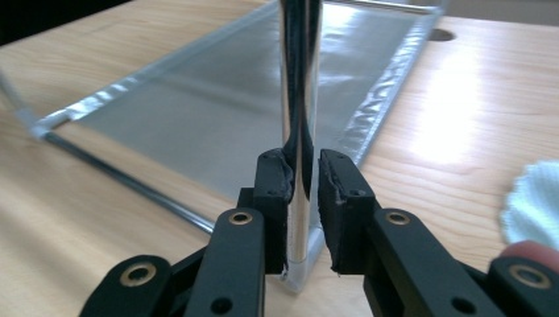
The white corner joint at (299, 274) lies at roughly 15.2 cm from the camera.
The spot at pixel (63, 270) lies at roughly 16.1 cm from the camera.
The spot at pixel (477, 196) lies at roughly 18.7 cm from the camera.
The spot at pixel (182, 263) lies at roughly 6.7 cm from the camera.
